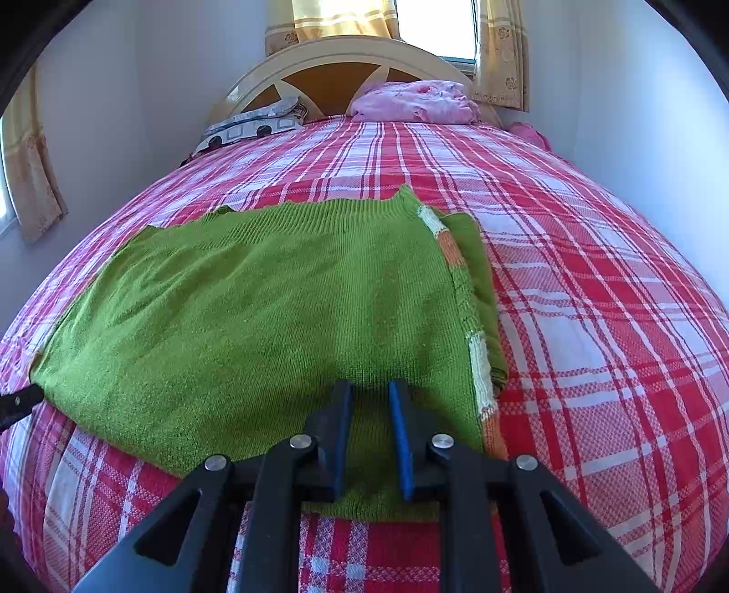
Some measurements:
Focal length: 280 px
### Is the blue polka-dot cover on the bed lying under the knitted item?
The cover under the knitted item is red and white plaid, not blue polka-dot.

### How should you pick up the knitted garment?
Pinch an edge gently and lift slowly.

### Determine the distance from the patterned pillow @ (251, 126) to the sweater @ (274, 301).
139.0 centimeters

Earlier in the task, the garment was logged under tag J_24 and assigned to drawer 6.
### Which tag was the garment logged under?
The garment was logged under tag J_24.

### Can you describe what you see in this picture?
A folded green knitted garment lies on a bed with a red and white plaid cover, with black gripper fingers in front and a curved headboard and curtains behind.

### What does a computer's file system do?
It organizes how data is stored and found on a storage device.

